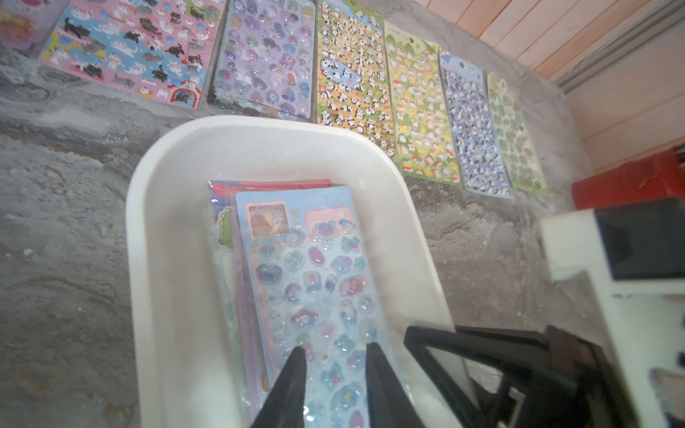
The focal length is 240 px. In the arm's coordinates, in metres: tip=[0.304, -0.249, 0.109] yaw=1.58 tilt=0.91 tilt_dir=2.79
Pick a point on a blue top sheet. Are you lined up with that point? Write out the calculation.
Blue top sheet: at (315, 281)
Going straight down, the gripper lands at: (285, 336)
Gap right in the picture ≈ 0.011 m
Gap up in the picture ≈ 0.034 m
Picture right, in the arm's axes = (cos(yaw), sin(yaw)) = (cos(1.58), sin(1.58)) = (-0.009, 1.000)
Picture up, in the arm's axes = (-sin(yaw), cos(yaw)) = (-1.000, -0.009)
Move = gap right · picture right + gap up · picture up = 0.011 · (-0.009, 1.000) + 0.034 · (-1.000, -0.009) = (-0.034, 0.011) m
Goal = tip + move = (0.304, -0.249) + (-0.034, 0.011) = (0.270, -0.238) m
Distance to move = √((-0.034)² + 0.011²) = 0.036 m
Lined up (within 0.02 m)? 0.036 ≥ 0.02, so no
